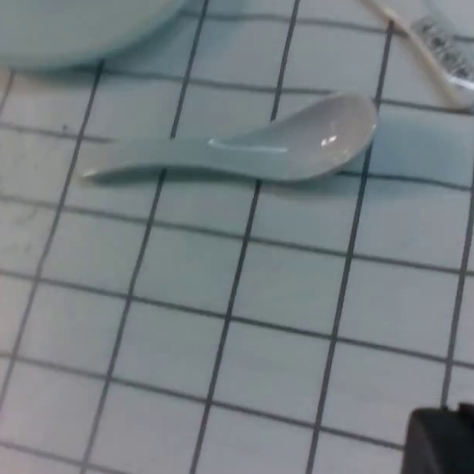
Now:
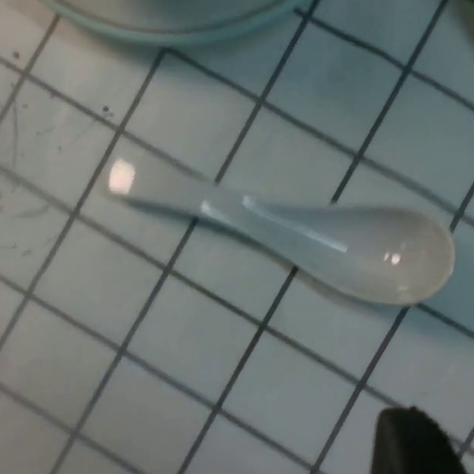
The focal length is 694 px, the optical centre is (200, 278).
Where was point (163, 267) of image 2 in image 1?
[146, 221]
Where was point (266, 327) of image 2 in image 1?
[249, 238]
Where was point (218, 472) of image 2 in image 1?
[247, 372]
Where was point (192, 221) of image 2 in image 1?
[160, 177]
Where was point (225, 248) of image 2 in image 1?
[194, 188]
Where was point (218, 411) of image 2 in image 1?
[231, 318]
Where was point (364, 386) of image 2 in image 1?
[353, 256]
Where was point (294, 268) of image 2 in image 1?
[257, 183]
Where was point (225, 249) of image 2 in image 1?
[195, 189]
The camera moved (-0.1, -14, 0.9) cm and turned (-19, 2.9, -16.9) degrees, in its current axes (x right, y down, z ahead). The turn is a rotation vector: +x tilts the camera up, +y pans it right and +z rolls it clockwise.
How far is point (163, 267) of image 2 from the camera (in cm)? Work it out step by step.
Match in image 1: (146, 221)
Lens distortion: small
With the camera's turn undone = (146, 221) rotated by (19, -2.9, 16.9) degrees = (161, -45)
Disparity in y = -45 − 267 = -312 px
Pixels from centre = -45 − 278 = -323 px
Depth = (focal length × move down − pixels from centre × move ahead) / disparity = (694 × (-14) − (-323) × 0.9) / (-312) = (-9716 − (-290.7)) / (-312) = -9425.3 / (-312) = 30.2 cm
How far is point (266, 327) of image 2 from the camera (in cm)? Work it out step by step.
Match in image 1: (249, 238)
Lens distortion: small
With the camera's turn undone = (249, 238) rotated by (19, -2.9, 16.9) degrees = (262, 10)
Disparity in y = 10 − 327 = -317 px
Pixels from centre = 10 − 278 = -268 px
Depth = (focal length × move down − pixels from centre × move ahead) / disparity = (694 × (-14) − (-268) × 0.9) / (-317) = (-9716 − (-241.2)) / (-317) = -9474.8 / (-317) = 29.9 cm
